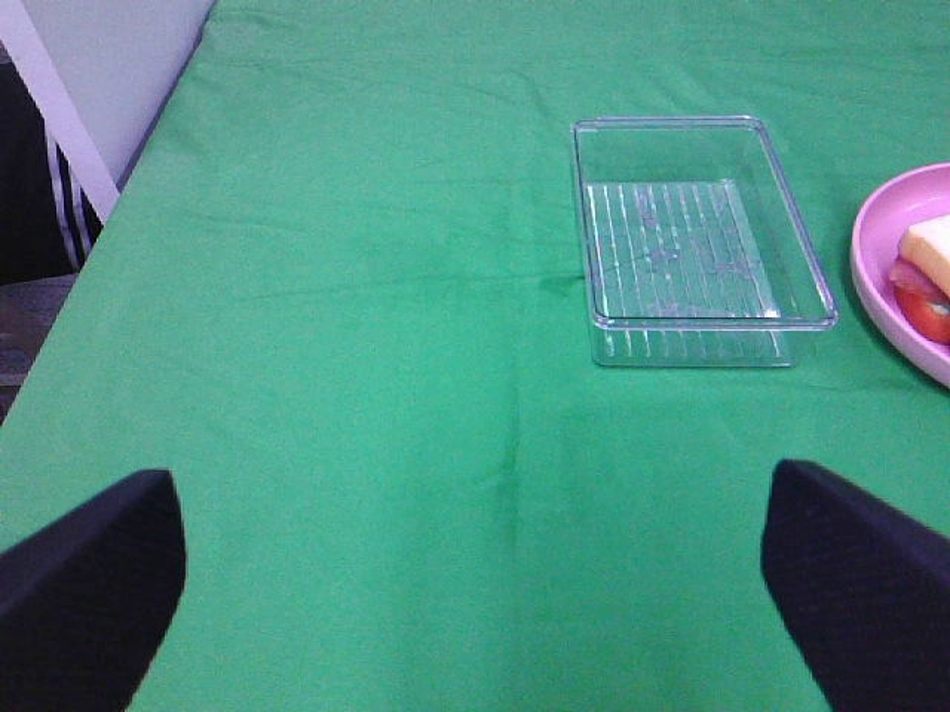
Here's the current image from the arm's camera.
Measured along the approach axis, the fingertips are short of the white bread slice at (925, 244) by 324 millimetres.
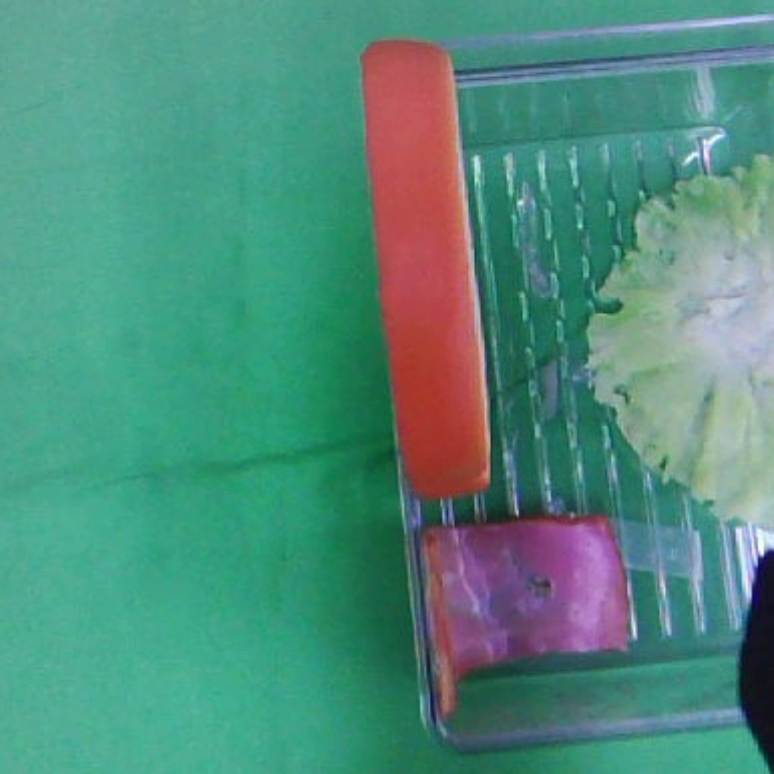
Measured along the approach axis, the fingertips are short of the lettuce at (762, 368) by 184 millimetres.
